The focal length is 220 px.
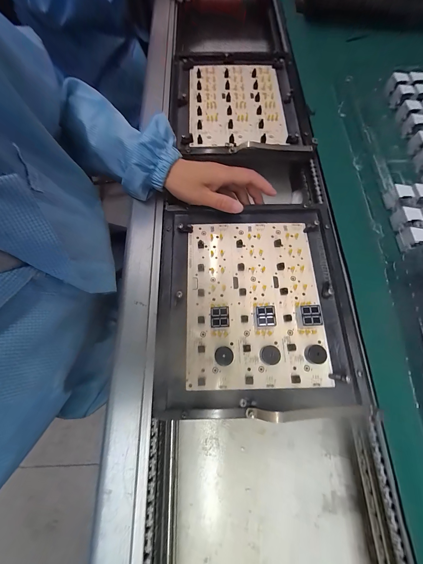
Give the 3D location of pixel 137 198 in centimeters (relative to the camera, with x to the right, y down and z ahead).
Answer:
(-10.6, -11.9, 32.0)

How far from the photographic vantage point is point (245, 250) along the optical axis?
30.9 cm

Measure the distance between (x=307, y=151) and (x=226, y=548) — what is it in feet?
1.88

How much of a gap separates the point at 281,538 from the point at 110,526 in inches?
9.08

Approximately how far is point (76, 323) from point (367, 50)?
873 mm

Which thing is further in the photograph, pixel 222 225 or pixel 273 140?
pixel 273 140

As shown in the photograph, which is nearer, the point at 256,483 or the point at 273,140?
the point at 256,483

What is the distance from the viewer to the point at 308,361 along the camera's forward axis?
0.857ft

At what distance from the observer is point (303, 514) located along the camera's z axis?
299 mm

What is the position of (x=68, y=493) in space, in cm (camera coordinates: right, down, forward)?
(-51.3, 75.6, 80.0)

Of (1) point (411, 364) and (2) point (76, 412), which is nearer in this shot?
(1) point (411, 364)

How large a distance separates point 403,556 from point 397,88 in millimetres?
635

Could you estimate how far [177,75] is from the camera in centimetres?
42.2

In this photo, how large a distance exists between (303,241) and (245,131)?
0.740ft

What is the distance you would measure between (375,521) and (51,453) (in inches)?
41.41

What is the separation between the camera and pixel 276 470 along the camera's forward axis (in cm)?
31.4

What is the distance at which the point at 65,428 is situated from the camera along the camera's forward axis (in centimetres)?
85.4

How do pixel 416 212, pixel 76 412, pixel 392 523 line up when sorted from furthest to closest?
pixel 76 412 → pixel 416 212 → pixel 392 523

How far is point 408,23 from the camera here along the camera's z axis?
517 mm

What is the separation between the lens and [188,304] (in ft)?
0.92

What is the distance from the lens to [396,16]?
0.48 metres

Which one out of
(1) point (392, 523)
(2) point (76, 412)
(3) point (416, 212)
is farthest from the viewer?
(2) point (76, 412)

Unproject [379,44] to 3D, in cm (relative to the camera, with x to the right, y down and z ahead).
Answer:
(40.8, -57.7, 54.2)
